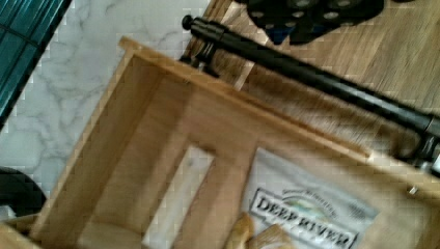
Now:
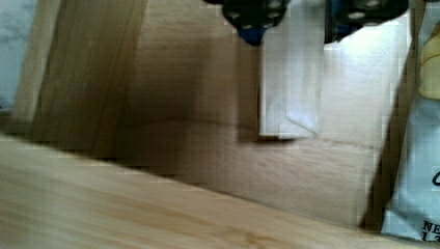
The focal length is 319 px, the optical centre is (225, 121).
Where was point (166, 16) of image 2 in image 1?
[122, 173]
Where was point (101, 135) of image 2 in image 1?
[74, 228]
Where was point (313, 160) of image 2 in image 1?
out of view
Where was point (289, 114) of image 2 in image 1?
[153, 240]
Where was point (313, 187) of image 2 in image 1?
out of view
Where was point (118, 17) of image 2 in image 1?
[91, 180]
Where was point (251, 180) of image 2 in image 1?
out of view
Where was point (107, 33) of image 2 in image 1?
[82, 189]
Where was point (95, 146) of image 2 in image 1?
[70, 233]
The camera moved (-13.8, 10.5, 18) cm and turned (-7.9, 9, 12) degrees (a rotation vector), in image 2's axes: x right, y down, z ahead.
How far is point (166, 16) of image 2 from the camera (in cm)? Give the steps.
Same point in image 1: (122, 173)
Lens distortion: small
Corrected for the turn = (122, 173) rotated by (7.9, -9, -12) degrees = (75, 157)
Disparity in y = 157 - 16 = 141 px
Pixels from centre = 157 - 121 = 36 px
Depth = (focal length × move down - pixels from centre × move ahead) / disparity = (319 × 10.5 - 36 × 18) / 141 = (3349.5 - 648) / 141 = 2701.5 / 141 = 19.2 cm
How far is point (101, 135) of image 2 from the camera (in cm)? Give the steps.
Same point in image 1: (74, 228)
Lens distortion: small
Corrected for the turn = (74, 228) rotated by (7.9, -9, -12) degrees = (39, 223)
Disparity in y = 223 - 135 = 88 px
Pixels from centre = 223 - 121 = 102 px
Depth = (focal length × move down - pixels from centre × move ahead) / disparity = (319 × 10.5 - 102 × 18) / 88 = (3349.5 - 1836) / 88 = 1513.5 / 88 = 17.2 cm
